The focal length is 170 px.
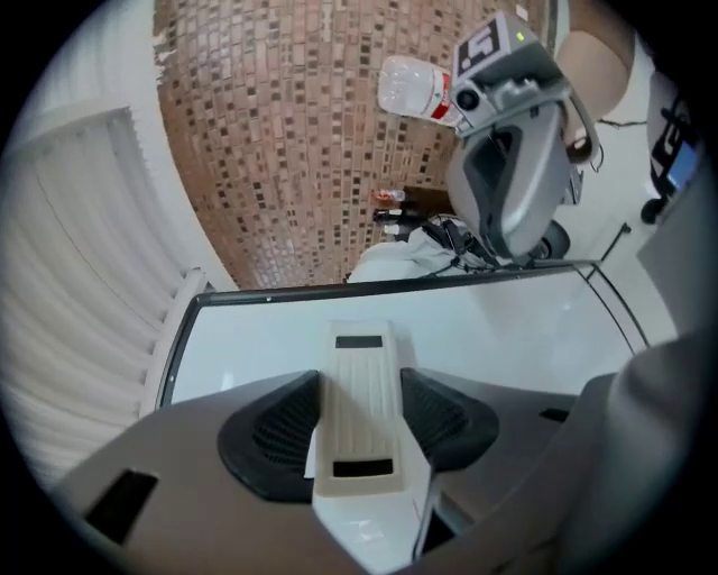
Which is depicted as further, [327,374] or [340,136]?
[340,136]

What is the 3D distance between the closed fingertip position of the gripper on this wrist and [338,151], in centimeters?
108.7

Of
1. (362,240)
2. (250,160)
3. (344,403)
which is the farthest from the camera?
(362,240)

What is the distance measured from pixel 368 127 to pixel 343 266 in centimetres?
108.7

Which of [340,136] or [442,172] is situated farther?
[442,172]

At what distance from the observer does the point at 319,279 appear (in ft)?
5.32

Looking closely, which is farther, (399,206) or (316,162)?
(399,206)

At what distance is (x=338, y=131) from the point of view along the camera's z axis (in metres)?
0.75

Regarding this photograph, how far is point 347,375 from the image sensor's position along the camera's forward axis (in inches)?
4.24

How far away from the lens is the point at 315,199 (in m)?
1.03

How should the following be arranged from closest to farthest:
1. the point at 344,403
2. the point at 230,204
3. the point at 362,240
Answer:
the point at 344,403
the point at 230,204
the point at 362,240

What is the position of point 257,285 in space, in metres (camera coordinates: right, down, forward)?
(-1.020, 0.040, 1.547)

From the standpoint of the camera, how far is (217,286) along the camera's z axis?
56.74 inches

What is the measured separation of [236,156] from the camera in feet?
2.34

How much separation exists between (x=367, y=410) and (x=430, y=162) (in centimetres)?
131.4

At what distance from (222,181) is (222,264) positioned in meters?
0.76

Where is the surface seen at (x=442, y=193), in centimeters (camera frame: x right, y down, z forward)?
(61.5, -65.4, 110.4)

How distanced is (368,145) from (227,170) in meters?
0.86

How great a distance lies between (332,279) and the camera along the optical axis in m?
1.65

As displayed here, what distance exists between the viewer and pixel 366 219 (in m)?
1.21

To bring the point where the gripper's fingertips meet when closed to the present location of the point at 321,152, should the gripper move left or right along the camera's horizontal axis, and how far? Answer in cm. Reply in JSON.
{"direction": "left", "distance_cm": 22.5}

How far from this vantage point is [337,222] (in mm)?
1195

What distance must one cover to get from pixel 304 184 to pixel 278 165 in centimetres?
19.3

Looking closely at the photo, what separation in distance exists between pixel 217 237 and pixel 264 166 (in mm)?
693

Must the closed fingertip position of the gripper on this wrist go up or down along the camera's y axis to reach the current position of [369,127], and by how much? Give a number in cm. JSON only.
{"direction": "up", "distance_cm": 91.5}

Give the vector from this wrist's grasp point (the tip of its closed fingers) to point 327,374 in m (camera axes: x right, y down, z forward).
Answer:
(-0.030, 0.010, -0.003)

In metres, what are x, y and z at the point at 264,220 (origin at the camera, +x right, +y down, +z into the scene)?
(-0.673, -0.432, 1.070)
